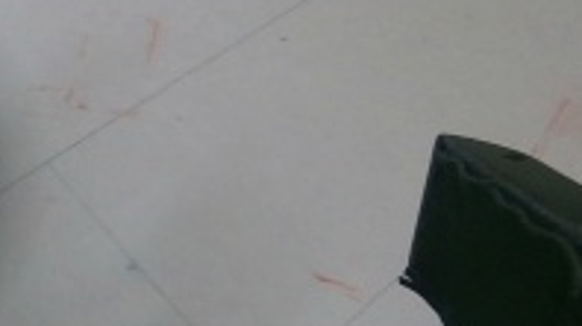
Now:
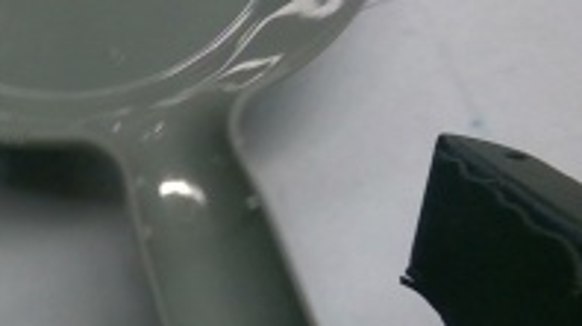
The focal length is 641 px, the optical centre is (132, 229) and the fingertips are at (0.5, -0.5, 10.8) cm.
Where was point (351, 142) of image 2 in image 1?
[13, 325]
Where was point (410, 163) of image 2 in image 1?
out of view
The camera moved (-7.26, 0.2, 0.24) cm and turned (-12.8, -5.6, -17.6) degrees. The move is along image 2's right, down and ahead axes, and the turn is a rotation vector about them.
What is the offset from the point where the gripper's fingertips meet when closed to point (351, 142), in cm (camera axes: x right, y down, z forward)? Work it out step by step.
Same point in image 1: (13, 325)
Lens distortion: small
Corrected for the turn = (13, 325) rotated by (12.8, 5.6, 17.6) degrees = (75, 152)
Shift in x = 75 - 351 = -276 px
Pixels from centre = 75 - 132 = -57 px
Depth = (focal length · move right - pixels from centre · move ahead) / shift = (641 · (-7.26) - (-57) · 0.24) / (-276) = (-4653.66 - (-13.68)) / (-276) = -4639.98 / (-276) = 16.8 cm
Right of the camera = (x - centre x) · depth / focal length = (351 - 132) · 16.8 / 641 = 5.7 cm
Down from the camera = (y - centre y) · depth / focal length = (142 - 229) · 16.8 / 641 = -2.3 cm
Offset = (right, down, depth) - fingertips = (5.7, -2.3, 16.8) - (0.5, -0.5, 10.8) = (5.2, -1.8, 6.0) cm
Would closing now pinch that exact spot? no
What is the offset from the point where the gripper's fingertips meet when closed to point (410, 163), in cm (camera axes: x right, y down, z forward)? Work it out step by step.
Same point in image 1: out of view, so can't triangulate
Depth ≈ 16.7 cm
Right of the camera = (x - centre x) · depth / focal length = (410 - 132) · 16.7 / 641 = 7.2 cm
Down from the camera = (y - centre y) · depth / focal length = (163 - 229) · 16.7 / 641 = -1.7 cm
Offset = (right, down, depth) - fingertips = (7.2, -1.7, 16.7) - (0.5, -0.5, 10.8) = (6.7, -1.2, 5.9) cm
Would closing now pinch that exact spot? no
